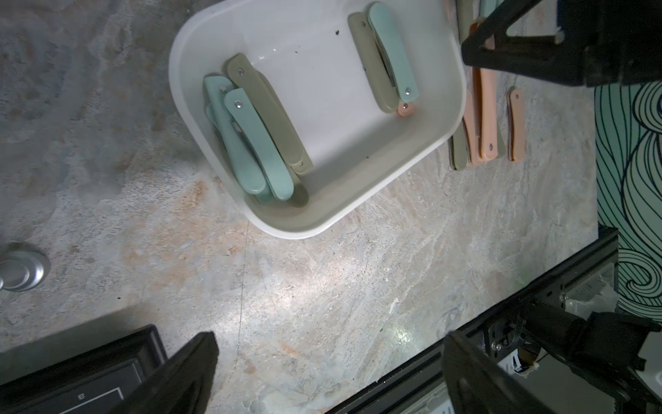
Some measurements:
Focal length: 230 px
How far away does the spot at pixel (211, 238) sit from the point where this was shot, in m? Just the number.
0.221

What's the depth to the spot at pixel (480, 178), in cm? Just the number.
34.1

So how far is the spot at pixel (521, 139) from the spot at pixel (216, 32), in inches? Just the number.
16.7

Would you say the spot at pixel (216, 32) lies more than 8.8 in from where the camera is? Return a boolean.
false

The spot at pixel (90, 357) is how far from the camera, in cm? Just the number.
18.6

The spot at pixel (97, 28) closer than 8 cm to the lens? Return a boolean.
false

